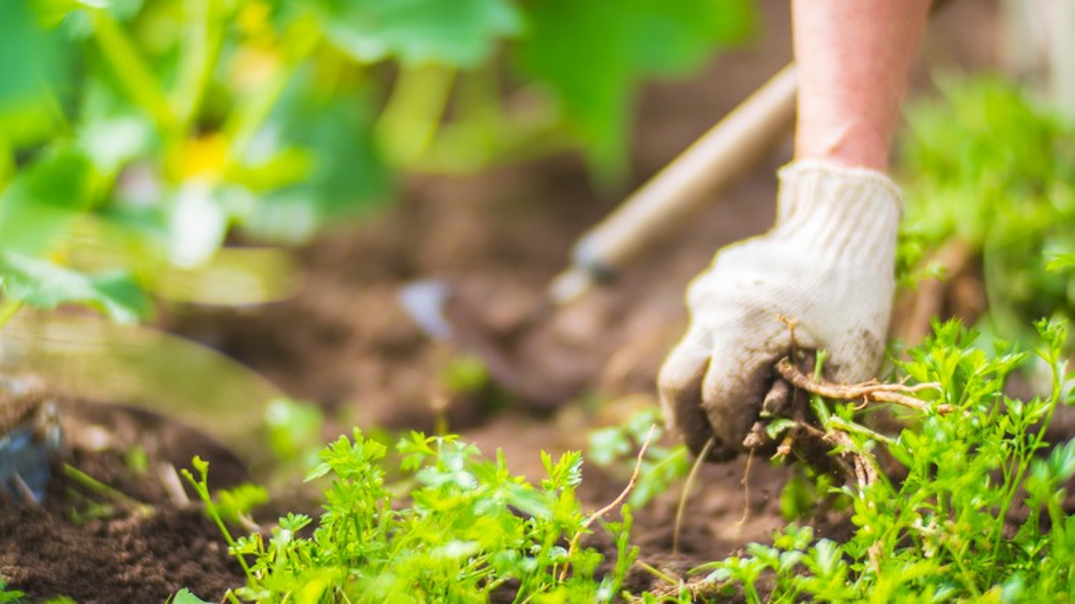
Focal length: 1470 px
- Please tell me the depth of the glove cuff as seen from the camera.
a) 0.81 m
b) 0.43 m
- a
- What's the length of the vector from the plant root at 862,389 to the surface at 769,328?
a) 0.04 m
b) 0.07 m
- b
- Looking at this photo, what's the depth of the plant root at 862,389?
a) 1.36 m
b) 0.74 m
- b
- Tell me the distance from the viewpoint to the white gardening glove at 780,291.
a) 0.79 m
b) 0.40 m
c) 1.55 m
d) 3.04 m
- a
